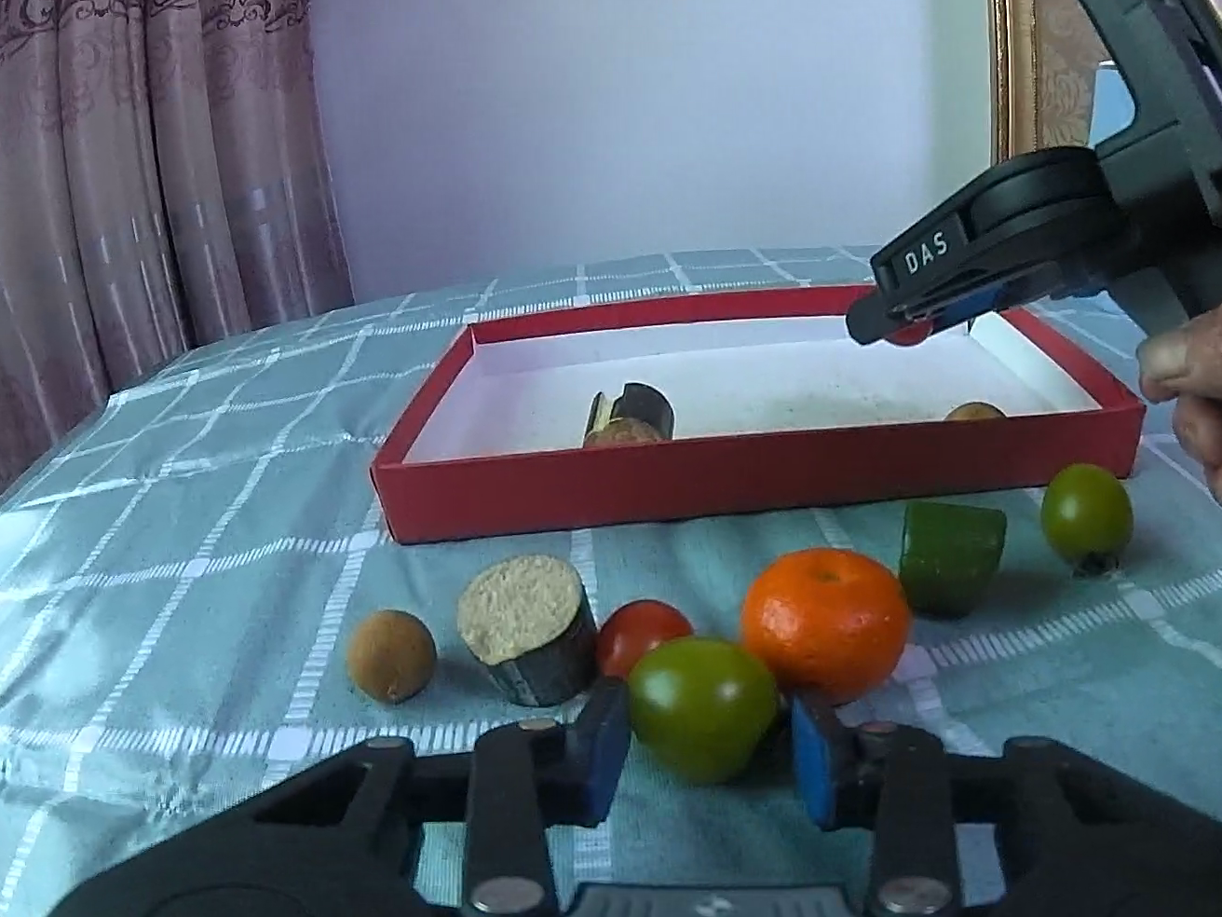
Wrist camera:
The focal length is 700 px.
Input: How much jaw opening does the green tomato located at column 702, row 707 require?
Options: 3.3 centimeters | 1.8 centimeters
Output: 3.3 centimeters
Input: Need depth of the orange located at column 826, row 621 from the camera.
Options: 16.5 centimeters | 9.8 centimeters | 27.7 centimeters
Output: 16.5 centimeters
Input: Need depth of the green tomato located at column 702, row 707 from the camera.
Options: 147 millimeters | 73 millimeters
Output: 147 millimeters
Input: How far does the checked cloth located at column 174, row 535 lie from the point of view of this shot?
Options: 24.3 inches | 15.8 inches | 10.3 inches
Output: 10.3 inches
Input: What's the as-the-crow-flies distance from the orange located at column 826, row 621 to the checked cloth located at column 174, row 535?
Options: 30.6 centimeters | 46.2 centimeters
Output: 30.6 centimeters
